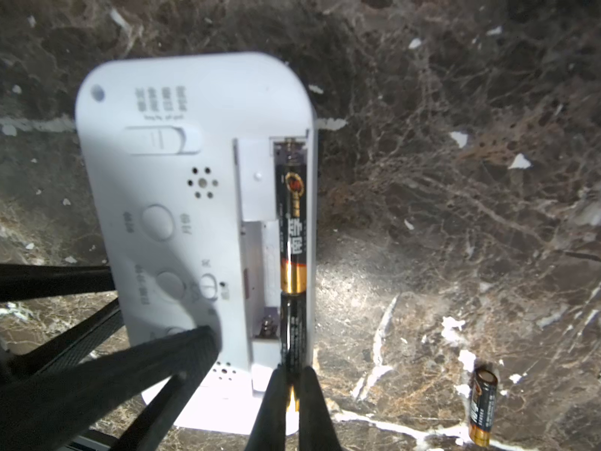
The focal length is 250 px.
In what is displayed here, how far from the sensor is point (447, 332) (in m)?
0.139

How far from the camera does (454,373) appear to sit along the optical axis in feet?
0.479

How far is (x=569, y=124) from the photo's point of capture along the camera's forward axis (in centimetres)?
10.9

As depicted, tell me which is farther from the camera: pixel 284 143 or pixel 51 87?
pixel 51 87

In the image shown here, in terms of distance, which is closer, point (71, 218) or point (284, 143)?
point (284, 143)

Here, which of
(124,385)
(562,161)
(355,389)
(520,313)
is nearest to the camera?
(124,385)

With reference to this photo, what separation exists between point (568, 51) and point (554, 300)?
0.103m

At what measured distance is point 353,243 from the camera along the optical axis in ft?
0.426

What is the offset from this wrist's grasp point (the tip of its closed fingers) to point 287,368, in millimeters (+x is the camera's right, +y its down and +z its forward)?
(-2, -3, -1)

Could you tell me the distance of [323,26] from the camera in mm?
105

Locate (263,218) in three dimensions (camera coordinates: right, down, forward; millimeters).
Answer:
(-13, -2, 83)

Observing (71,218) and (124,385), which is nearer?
(124,385)

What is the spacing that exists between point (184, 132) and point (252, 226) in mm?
35

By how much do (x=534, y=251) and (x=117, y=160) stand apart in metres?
0.178

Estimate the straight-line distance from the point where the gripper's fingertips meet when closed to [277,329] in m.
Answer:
0.017

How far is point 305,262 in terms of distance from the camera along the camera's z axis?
87 mm

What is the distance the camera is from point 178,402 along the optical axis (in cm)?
8.3

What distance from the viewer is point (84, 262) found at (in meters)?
0.145

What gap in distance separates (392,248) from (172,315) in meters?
0.103

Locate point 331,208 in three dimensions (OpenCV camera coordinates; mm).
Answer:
(15, -8, 126)

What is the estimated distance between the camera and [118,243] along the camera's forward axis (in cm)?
8.7

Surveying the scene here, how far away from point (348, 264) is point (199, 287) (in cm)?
7.6

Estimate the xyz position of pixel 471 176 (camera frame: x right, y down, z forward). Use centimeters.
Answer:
(7.7, -2.1, 11.7)

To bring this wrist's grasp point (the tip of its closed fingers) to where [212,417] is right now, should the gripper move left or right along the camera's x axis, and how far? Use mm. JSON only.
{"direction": "left", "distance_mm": 36}

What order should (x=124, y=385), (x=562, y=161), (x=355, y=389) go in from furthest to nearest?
(x=355, y=389) > (x=562, y=161) > (x=124, y=385)

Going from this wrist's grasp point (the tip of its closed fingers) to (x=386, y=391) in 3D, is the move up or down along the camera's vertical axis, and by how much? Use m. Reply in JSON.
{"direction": "down", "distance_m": 0.041}
